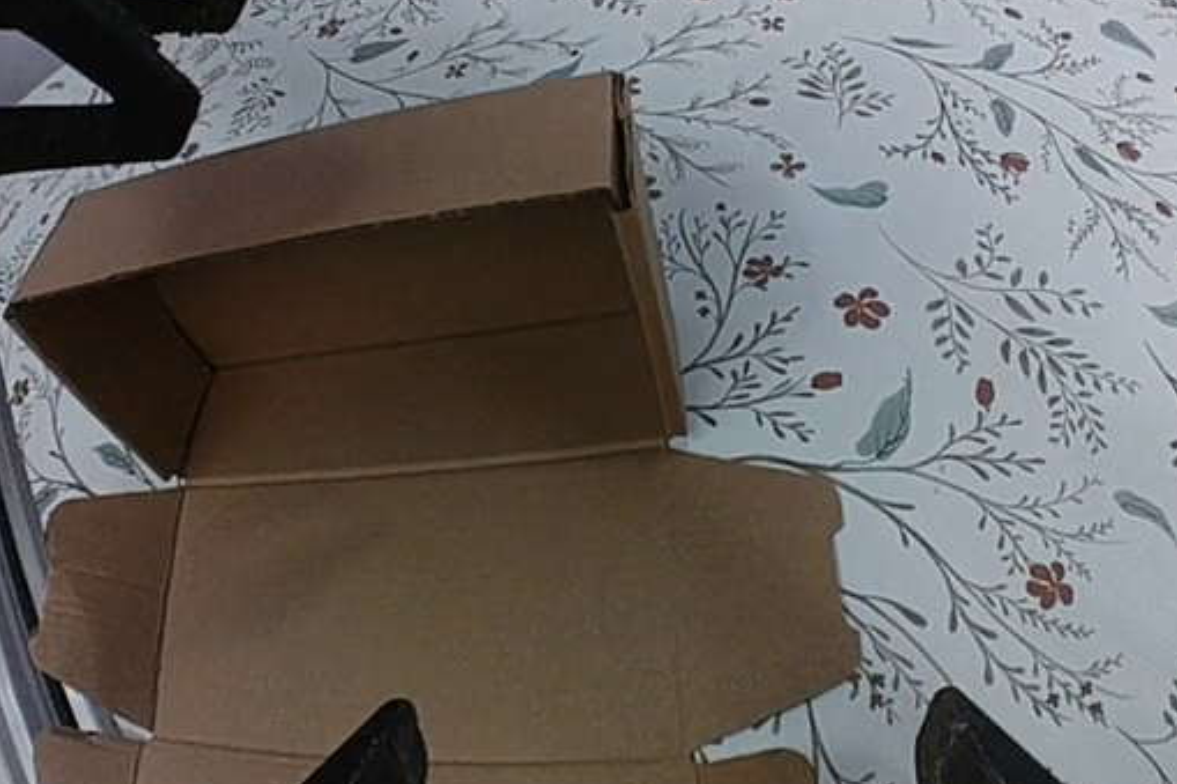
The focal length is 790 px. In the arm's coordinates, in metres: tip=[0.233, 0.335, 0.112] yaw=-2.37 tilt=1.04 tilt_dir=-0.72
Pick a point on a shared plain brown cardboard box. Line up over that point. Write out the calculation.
Shared plain brown cardboard box: pixel (387, 327)
Going straight down, the gripper lands at: (723, 771)
Offset right in the picture: about -0.105 m
Offset up in the picture: about 0.139 m
Picture right, in the arm's axes = (cos(yaw), sin(yaw)) = (cos(-2.37), sin(-2.37)) = (-0.717, -0.697)
Picture up, in the arm's axes = (-sin(yaw), cos(yaw)) = (0.697, -0.717)
Move = offset right * picture right + offset up * picture up = -0.105 * (-0.717, -0.697) + 0.139 * (0.697, -0.717) = (0.172, -0.026) m
Target = tip + move = (0.233, 0.335) + (0.172, -0.026) = (0.405, 0.309) m
Distance to move = sqrt(0.172^2 + (-0.026)^2) = 0.174 m
Lined up before the move (within 0.02 m)? 0.174 >= 0.02, so no
